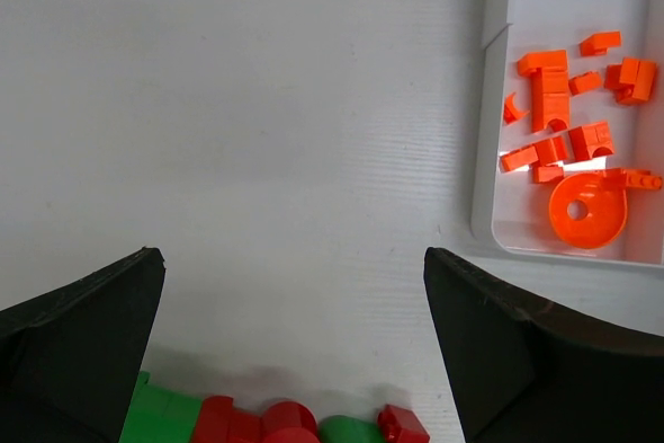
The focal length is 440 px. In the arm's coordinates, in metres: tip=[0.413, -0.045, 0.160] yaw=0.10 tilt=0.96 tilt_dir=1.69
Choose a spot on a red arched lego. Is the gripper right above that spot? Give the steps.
Red arched lego: pixel (407, 439)
Going straight down, the gripper lands at: (304, 248)
Error right in the picture: about 0.061 m
Error up in the picture: about -0.113 m
Picture right, in the arm's axes = (cos(yaw), sin(yaw)) = (cos(0.10), sin(0.10)) = (0.995, 0.100)
Picture up, in the arm's axes = (-sin(yaw), cos(yaw)) = (-0.100, 0.995)
Move = error right * picture right + error up * picture up = 0.061 * (0.995, 0.100) + (-0.113) * (-0.100, 0.995) = (0.072, -0.106) m
New position = tip + move = (0.413, -0.045) + (0.072, -0.106) = (0.485, -0.151) m
Distance to move = sqrt(0.072^2 + (-0.106)^2) = 0.128 m
Lined up (within 0.02 m)? 0.128 >= 0.02, so no
